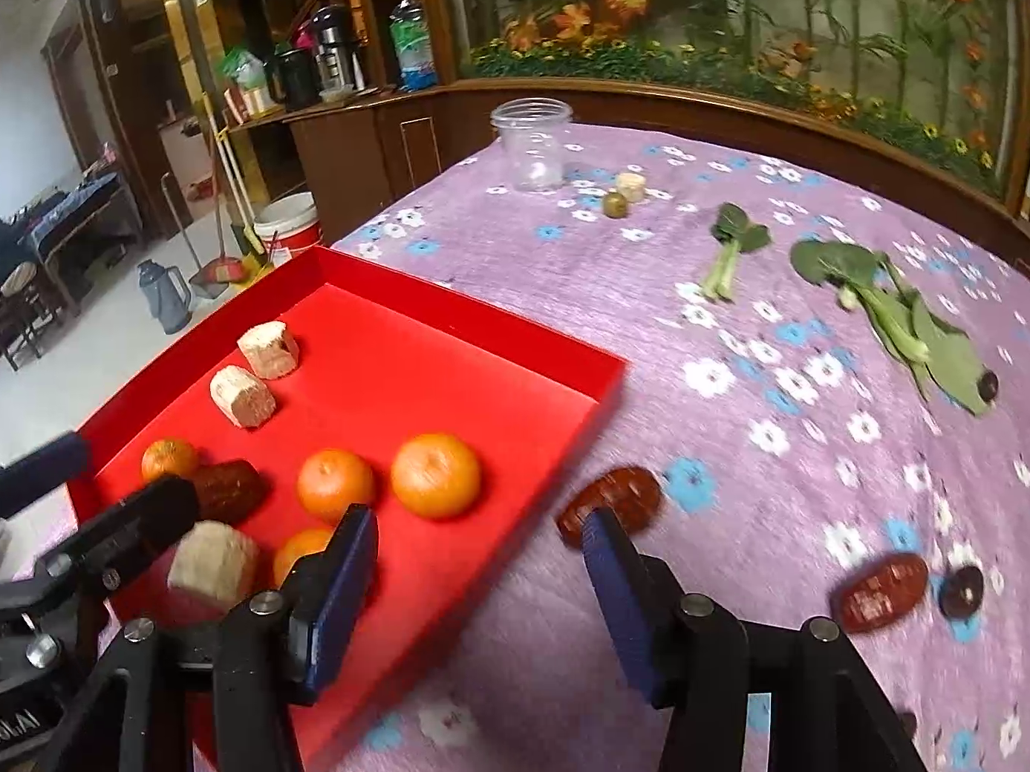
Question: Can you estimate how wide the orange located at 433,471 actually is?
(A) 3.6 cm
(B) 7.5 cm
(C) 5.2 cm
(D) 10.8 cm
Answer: (A)

